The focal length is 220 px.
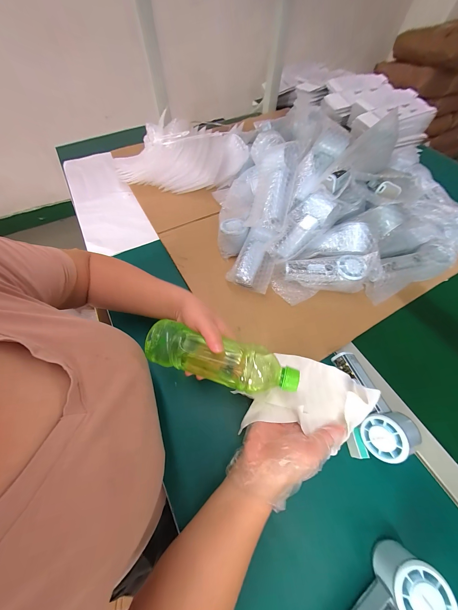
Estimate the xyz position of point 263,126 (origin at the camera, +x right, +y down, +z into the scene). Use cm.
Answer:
(9.4, -48.8, 60.0)

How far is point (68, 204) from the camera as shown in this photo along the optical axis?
4.398 ft

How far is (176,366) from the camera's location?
0.315 meters

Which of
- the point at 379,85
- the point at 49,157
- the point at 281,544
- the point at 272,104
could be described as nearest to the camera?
the point at 281,544

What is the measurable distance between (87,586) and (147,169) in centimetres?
68.1

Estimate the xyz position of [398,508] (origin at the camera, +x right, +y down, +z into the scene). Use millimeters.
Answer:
(238, 286, 309)

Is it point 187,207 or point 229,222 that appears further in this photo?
point 187,207

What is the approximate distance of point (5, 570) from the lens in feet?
0.436

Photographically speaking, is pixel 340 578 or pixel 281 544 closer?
pixel 340 578

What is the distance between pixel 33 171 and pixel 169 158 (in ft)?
3.824

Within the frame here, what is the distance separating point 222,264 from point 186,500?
1.362ft

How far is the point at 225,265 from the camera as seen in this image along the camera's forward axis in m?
0.490

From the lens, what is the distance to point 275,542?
0.341 metres

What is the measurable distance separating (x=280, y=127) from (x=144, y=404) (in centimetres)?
71.5

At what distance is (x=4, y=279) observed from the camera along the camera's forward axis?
220 mm

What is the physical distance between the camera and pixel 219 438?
35.9cm

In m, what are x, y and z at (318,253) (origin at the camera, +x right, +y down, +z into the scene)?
(0.182, -0.105, 0.448)

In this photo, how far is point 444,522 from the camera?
30.0 cm

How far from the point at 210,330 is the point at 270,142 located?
1.495 ft

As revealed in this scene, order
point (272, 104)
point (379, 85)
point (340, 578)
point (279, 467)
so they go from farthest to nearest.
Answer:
1. point (272, 104)
2. point (379, 85)
3. point (340, 578)
4. point (279, 467)

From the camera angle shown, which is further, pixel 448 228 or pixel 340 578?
pixel 448 228

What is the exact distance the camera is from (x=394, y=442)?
0.945ft

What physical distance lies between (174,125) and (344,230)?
517 mm
